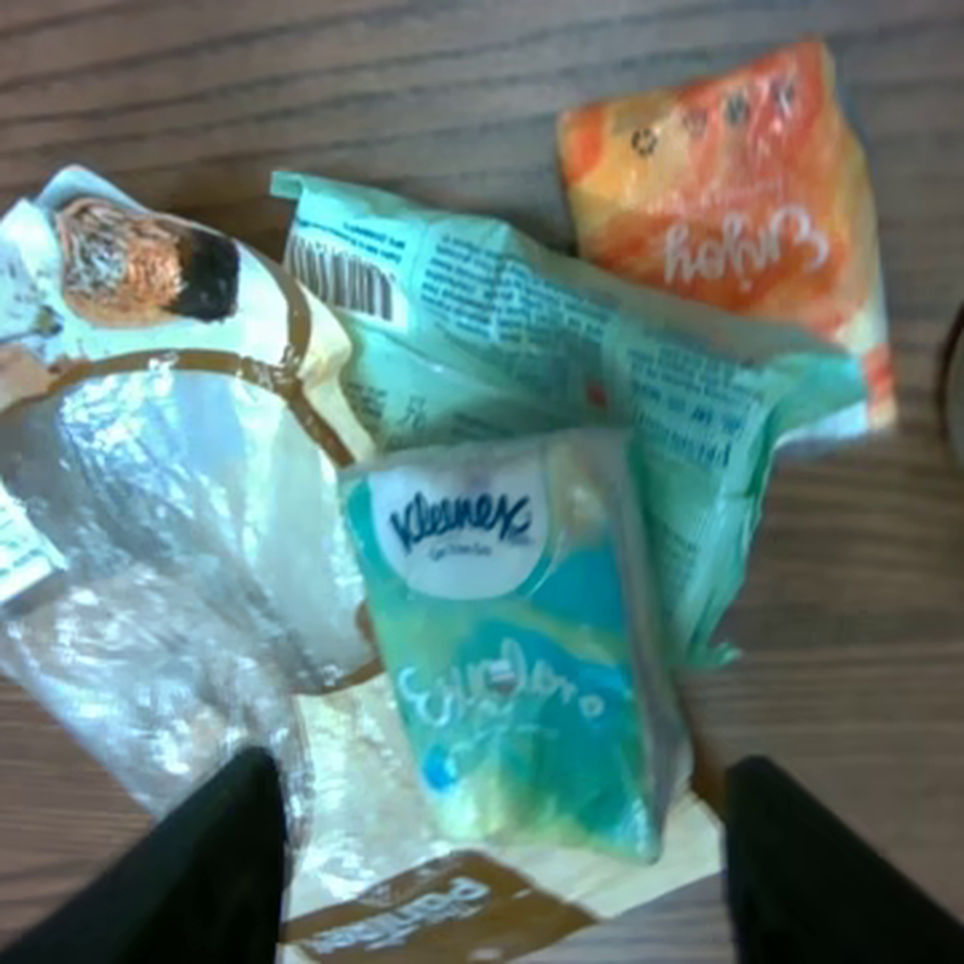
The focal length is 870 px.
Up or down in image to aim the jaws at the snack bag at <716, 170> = up
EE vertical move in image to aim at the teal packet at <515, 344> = up
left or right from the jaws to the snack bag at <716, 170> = right
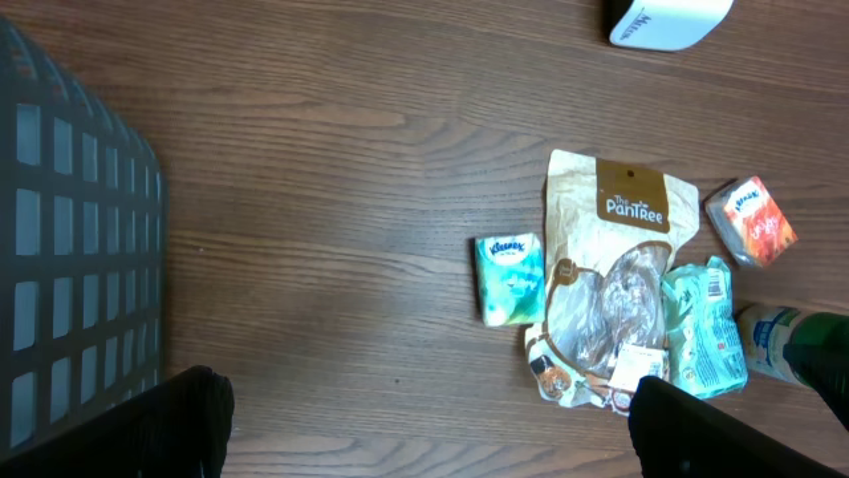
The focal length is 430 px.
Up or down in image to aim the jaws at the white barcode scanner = up
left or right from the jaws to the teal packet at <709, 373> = right
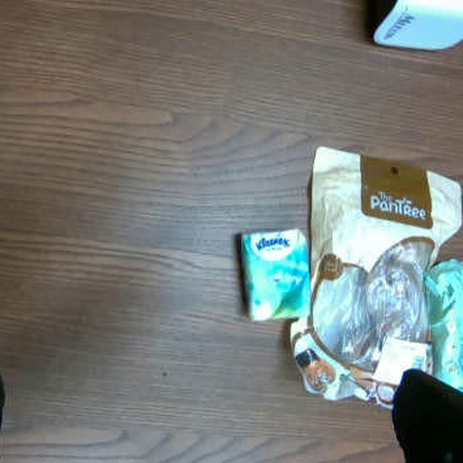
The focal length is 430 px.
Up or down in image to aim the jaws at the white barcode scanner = up
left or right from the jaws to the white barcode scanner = right
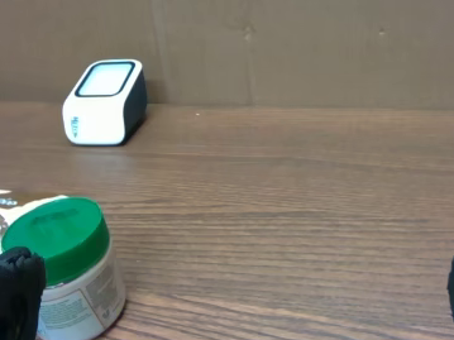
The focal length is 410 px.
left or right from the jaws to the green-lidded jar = left
